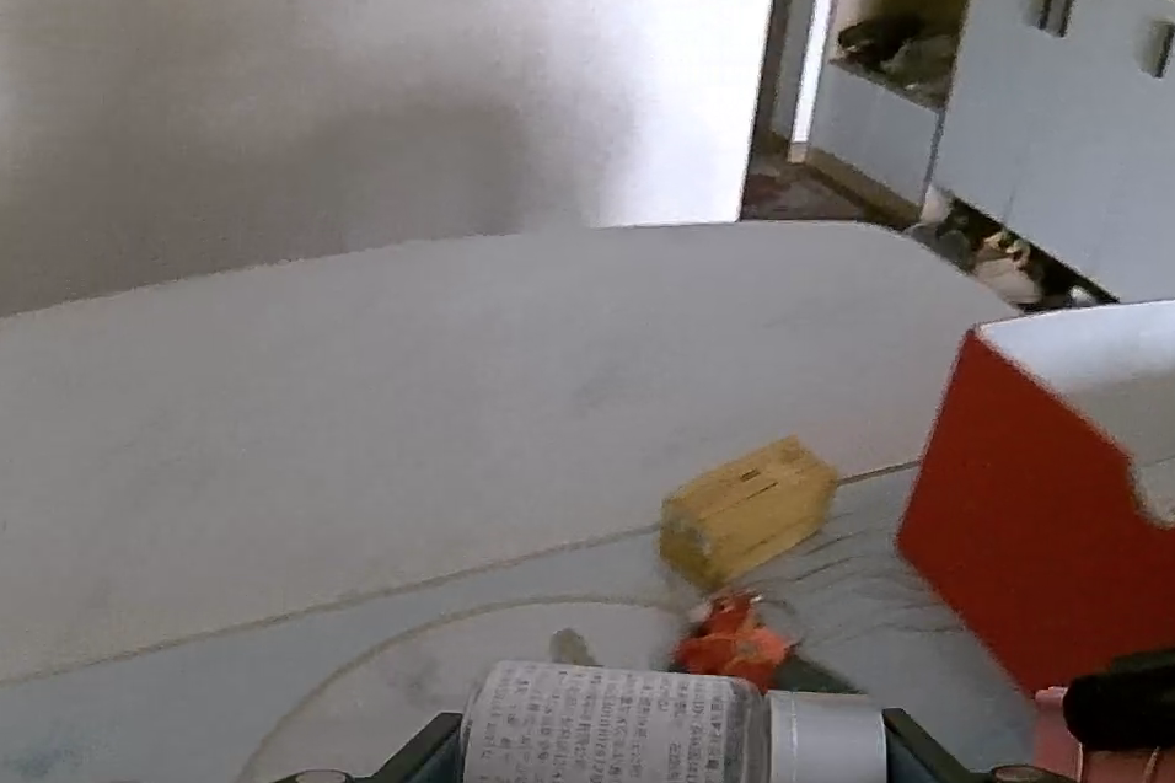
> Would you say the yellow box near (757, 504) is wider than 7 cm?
Nope
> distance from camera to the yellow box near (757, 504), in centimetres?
About 33.5 cm
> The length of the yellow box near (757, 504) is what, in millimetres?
About 73 mm
